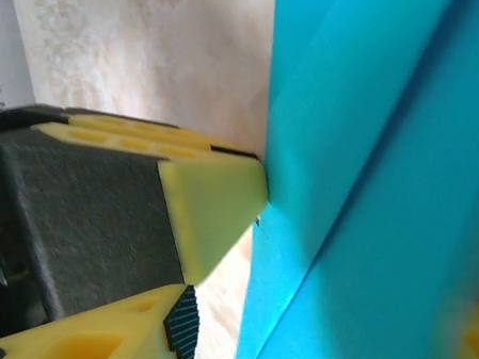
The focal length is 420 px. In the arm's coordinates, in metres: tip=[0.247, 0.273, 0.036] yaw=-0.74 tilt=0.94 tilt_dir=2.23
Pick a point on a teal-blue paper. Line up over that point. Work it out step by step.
Teal-blue paper: pixel (355, 274)
Spot straight below the gripper: (363, 269)
Error right in the picture ≈ -0.002 m
Error up in the picture ≈ -0.002 m
Picture right, in the arm's axes = (cos(yaw), sin(yaw)) = (cos(-0.74), sin(-0.74)) = (0.738, -0.674)
Picture up, in the arm's axes = (-sin(yaw), cos(yaw)) = (0.674, 0.738)
Move = error right * picture right + error up * picture up = -0.002 * (0.738, -0.674) + (-0.002) * (0.674, 0.738) = (-0.003, 0.000) m
New position = tip + move = (0.247, 0.273) + (-0.003, 0.000) = (0.244, 0.273) m
Distance to move = sqrt((-0.003)^2 + 0.000^2) = 0.003 m
Lined up already (within 0.02 m)? 0.003 < 0.02, so yes
